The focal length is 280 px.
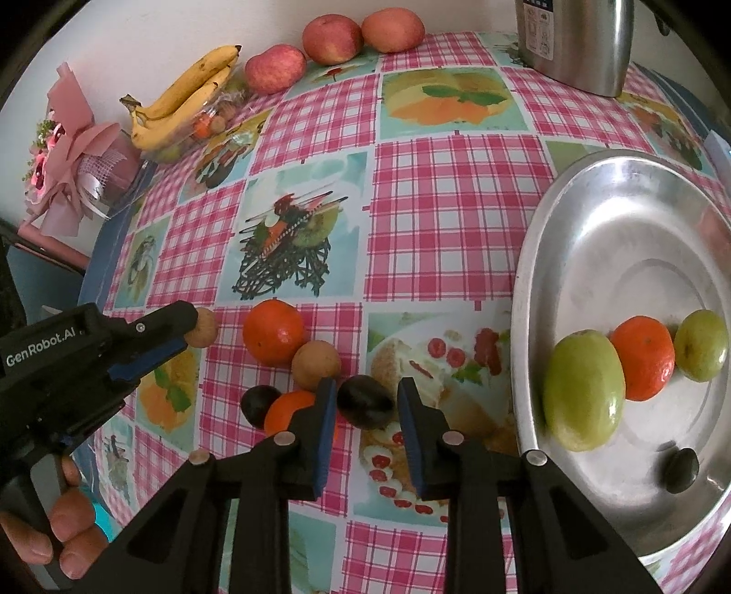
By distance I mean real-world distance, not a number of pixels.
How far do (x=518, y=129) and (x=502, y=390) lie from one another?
0.179 meters

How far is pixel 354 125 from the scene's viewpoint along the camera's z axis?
19.5cm

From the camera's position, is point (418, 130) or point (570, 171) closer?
point (570, 171)

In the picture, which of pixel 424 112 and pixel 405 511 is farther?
pixel 424 112

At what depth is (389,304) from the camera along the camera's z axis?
5.91 inches

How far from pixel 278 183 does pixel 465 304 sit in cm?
17.4

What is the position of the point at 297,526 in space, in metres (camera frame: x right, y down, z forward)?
(-0.041, 0.130, 0.133)

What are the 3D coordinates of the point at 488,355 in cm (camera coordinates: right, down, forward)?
(6.1, 2.0, 12.7)

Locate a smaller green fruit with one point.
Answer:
(701, 344)

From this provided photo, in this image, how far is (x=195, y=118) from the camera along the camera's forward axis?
0.248 meters

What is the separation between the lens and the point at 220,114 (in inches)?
10.34

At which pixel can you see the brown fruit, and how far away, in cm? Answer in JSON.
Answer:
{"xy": [203, 327], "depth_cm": 14.4}

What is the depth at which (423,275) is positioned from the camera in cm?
14.8

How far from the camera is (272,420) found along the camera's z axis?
12.2cm

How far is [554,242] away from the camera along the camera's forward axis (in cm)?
10.8

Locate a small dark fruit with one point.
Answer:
(680, 470)

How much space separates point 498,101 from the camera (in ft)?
0.519

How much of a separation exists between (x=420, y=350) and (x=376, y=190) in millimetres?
107

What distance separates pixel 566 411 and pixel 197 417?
0.229 meters

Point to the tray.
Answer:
(607, 238)
